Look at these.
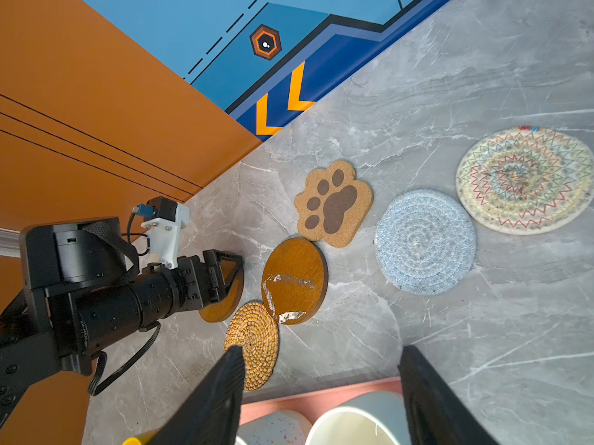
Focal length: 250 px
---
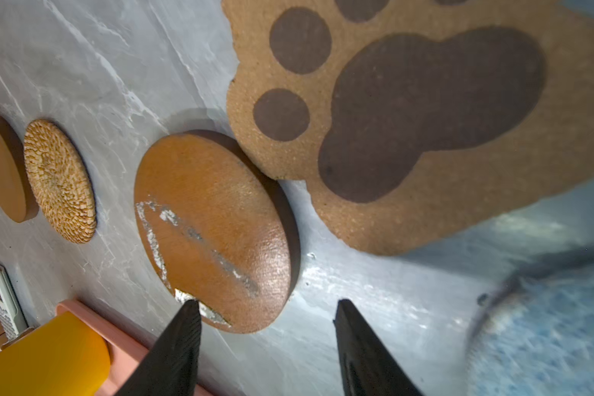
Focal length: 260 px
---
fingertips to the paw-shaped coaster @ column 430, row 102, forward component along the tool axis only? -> 0.017 metres
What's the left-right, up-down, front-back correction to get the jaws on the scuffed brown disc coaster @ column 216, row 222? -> Left by 0.027 metres; up by 0.005 metres; forward by 0.043 metres
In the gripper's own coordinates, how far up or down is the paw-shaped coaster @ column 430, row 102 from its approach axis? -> Up by 0.068 metres
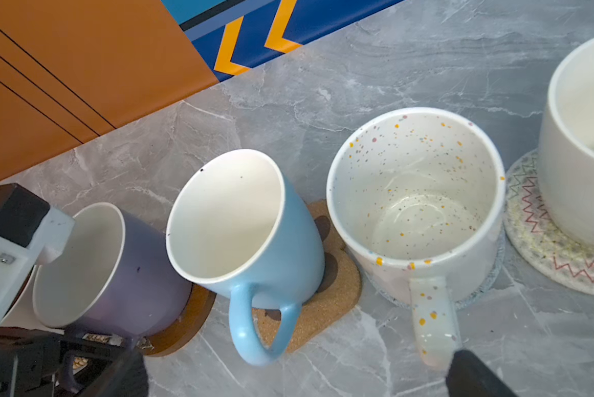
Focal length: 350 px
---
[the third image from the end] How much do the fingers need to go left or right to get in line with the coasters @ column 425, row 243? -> Right by 0.109 metres
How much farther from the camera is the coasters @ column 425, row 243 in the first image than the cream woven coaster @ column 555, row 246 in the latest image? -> 0.044 metres
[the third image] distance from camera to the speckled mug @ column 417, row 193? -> 0.265 metres
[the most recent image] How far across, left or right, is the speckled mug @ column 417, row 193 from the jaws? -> Right by 0.092 metres
